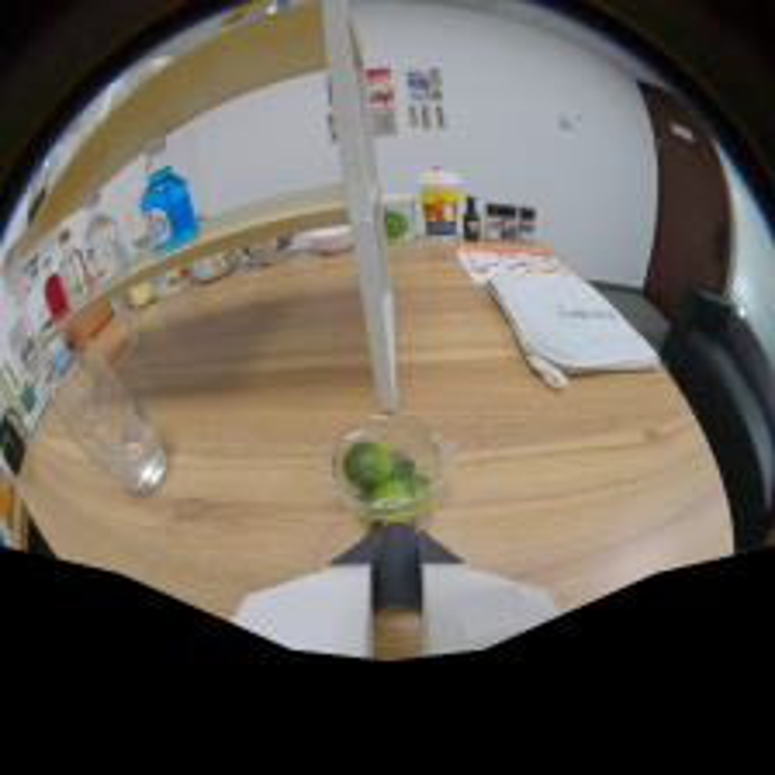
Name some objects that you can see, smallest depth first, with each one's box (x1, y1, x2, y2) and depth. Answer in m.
1. wooden shelf: [45, 183, 349, 346], 0.146 m
2. white cloth bag: [488, 273, 661, 388], 0.279 m
3. orange patterned placemat: [457, 242, 574, 284], 0.460 m
4. spice jar: [519, 208, 536, 246], 0.497 m
5. spice jar: [502, 204, 519, 242], 0.509 m
6. green lime: [384, 211, 408, 239], 0.510 m
7. white bowl: [308, 225, 353, 256], 0.515 m
8. small dark bottle: [464, 197, 481, 242], 0.523 m
9. spice jar: [484, 204, 502, 242], 0.523 m

